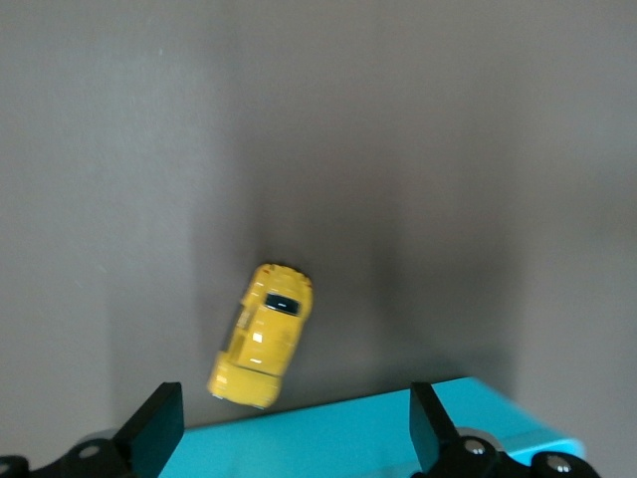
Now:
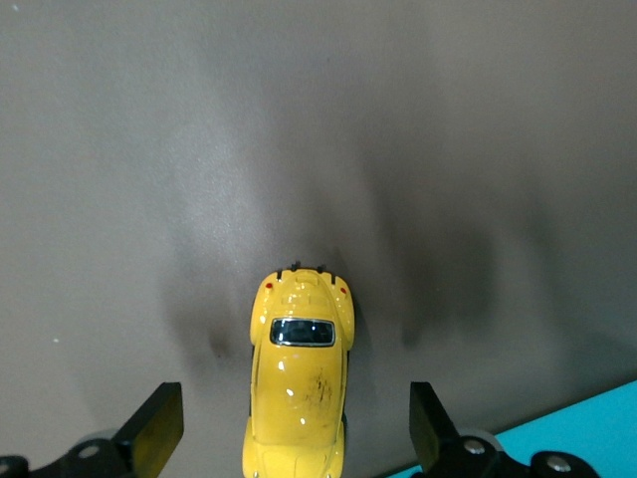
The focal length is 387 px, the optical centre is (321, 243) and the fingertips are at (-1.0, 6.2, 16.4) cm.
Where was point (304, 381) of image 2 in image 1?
[277, 332]
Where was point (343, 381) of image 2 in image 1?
[300, 336]
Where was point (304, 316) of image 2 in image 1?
[284, 294]
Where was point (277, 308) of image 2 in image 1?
[269, 286]
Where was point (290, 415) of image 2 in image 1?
[262, 351]
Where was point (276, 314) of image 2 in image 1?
[268, 289]
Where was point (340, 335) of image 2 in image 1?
[303, 311]
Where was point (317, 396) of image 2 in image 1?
[282, 343]
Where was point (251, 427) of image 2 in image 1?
[225, 356]
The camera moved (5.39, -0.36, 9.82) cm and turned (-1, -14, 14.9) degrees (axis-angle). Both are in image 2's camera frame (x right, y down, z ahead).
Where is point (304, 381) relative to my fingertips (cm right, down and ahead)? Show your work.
In image 1: (277, 332)
Lens distortion: small
Without the rotation = (277, 332) rotated by (1, 14, -14.9) degrees = (395, 322)
Shift in x = 395 − 304 = 91 px
Pixels from centre = 395 − 321 = 74 px
Depth = (focal length × move right − pixels from centre × move ahead) ÷ shift = (387 × 5.39 − 74 × 9.82) ÷ 91 = (2085.93 − 726.68) ÷ 91 = 1359.25 ÷ 91 = 14.9 cm
Right of the camera = (x − centre x) × depth ÷ focal length = (304 − 321) × 14.9 ÷ 387 = -0.7 cm
Down from the camera = (y − centre y) × depth ÷ focal length = (381 − 243) × 14.9 ÷ 387 = 5.3 cm
Offset = (right, down, depth) − fingertips = (-0.7, 5.3, 14.9) − (-1.0, 6.2, 16.4) = (0.3, -0.9, -1.5) cm
If I closed now, would that point be between the fingertips? maybe
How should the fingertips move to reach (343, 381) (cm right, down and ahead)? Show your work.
In image 1: (300, 336)
Lens distortion: small
Without the rotation = (300, 336) rotated by (1, 14, -14.9) degrees = (419, 321)
Shift in x = 419 − 343 = 76 px
Pixels from centre = 419 − 321 = 98 px
Depth = (focal length × move right − pixels from centre × move ahead) ÷ shift = (387 × 5.39 − 98 × 9.82) ÷ 76 = (2085.93 − 962.36) ÷ 76 = 1123.57 ÷ 76 = 14.8 cm
Right of the camera = (x − centre x) × depth ÷ focal length = (343 − 321) × 14.8 ÷ 387 = 0.8 cm
Down from the camera = (y − centre y) × depth ÷ focal length = (381 − 243) × 14.8 ÷ 387 = 5.3 cm
Offset = (right, down, depth) − fingertips = (0.8, 5.3, 14.8) − (-1.0, 6.2, 16.4) = (1.8, -0.9, -1.6) cm
If I closed now, would that point be between the fingertips? yes
